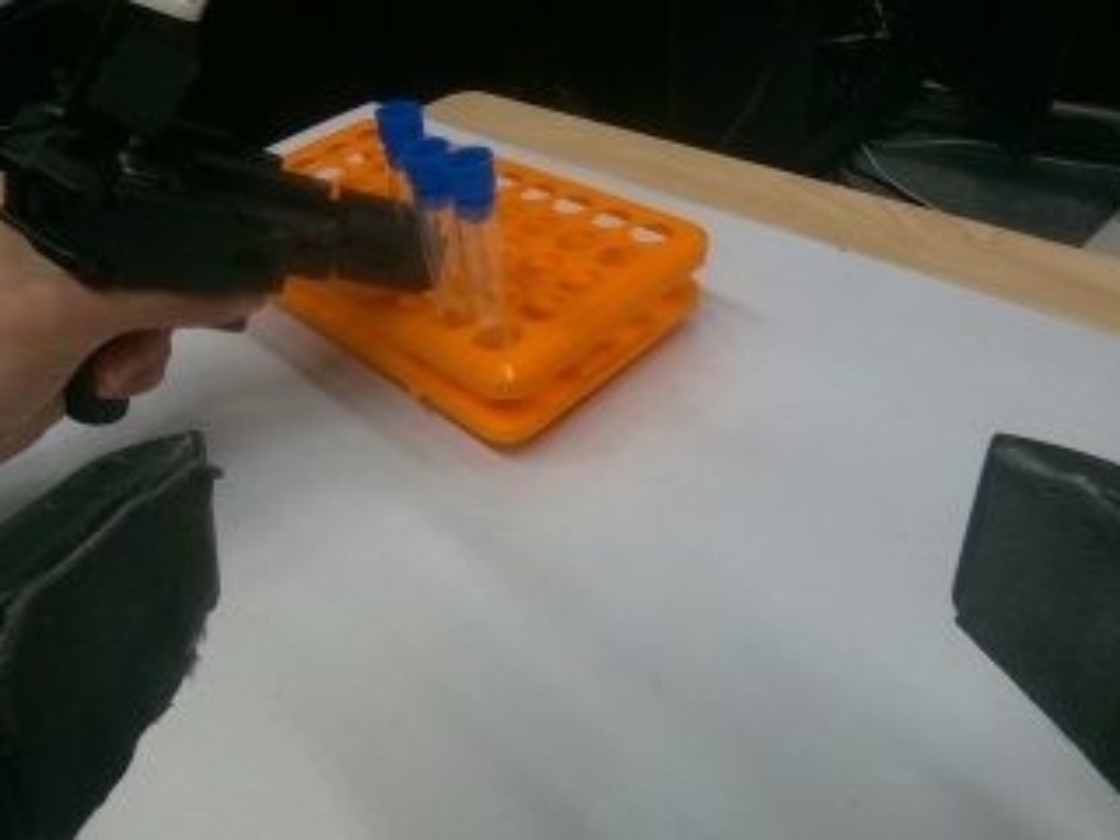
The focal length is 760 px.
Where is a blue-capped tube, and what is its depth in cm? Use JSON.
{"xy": [474, 166], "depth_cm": 22.9}
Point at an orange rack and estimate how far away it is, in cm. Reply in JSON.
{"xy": [603, 257], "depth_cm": 31.4}
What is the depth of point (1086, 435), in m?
0.271
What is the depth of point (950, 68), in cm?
172.3
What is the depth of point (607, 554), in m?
0.259
